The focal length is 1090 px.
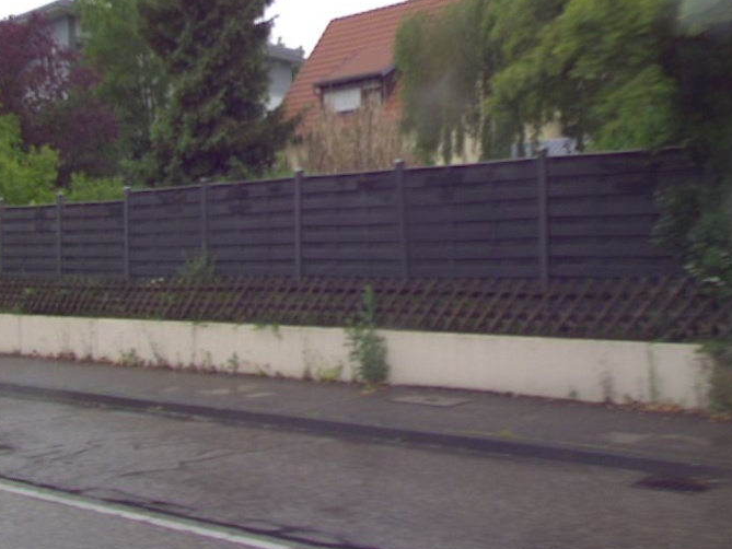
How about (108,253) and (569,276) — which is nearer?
(569,276)

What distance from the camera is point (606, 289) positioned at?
34.1 ft

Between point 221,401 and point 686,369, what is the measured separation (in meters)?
4.77

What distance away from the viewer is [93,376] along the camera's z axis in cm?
1441

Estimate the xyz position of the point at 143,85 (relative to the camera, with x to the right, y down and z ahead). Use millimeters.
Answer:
(-7960, -6588, 38874)

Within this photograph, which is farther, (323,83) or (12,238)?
(323,83)

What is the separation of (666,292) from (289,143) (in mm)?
9841

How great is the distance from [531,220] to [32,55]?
27859 mm

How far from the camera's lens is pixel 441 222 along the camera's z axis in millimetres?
12550

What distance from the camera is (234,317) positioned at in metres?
14.1

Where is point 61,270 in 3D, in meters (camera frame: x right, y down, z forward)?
(-5.03, -0.06, 17.91)

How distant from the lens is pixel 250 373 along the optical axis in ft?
44.8

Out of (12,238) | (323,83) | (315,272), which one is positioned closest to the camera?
(315,272)

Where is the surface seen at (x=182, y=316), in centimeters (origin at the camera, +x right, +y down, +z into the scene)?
(-247, 54, 1460)

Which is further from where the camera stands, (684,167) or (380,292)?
(380,292)

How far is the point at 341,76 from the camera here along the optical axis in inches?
1531

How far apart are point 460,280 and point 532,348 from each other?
112 centimetres

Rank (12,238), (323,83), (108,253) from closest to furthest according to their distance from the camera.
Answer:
(108,253) → (12,238) → (323,83)

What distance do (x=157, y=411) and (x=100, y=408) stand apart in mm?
933

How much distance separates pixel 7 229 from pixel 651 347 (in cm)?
1279

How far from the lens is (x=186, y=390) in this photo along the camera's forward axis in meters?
14.2

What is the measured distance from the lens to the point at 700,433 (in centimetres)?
949

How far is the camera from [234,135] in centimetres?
1822
